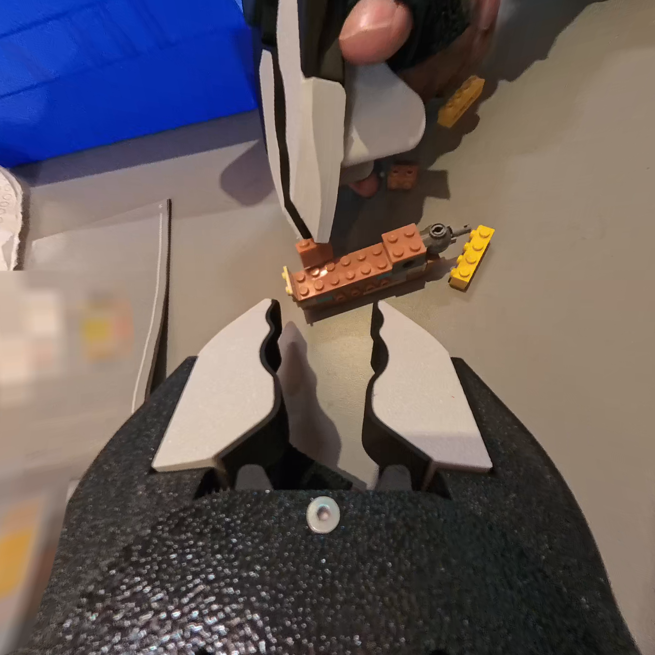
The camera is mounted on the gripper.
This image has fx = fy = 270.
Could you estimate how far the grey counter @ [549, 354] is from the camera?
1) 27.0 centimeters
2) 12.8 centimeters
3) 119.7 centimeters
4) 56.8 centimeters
2)
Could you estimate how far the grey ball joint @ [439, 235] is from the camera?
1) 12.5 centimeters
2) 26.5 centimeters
1)
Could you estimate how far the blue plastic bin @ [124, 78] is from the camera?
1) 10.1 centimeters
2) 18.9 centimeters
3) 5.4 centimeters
2)
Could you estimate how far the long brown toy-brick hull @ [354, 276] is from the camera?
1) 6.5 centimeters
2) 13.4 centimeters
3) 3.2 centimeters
2)
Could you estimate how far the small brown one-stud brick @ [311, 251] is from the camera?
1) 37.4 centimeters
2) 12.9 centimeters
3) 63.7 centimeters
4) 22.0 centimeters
2)
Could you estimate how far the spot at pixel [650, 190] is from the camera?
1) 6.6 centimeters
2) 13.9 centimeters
2)
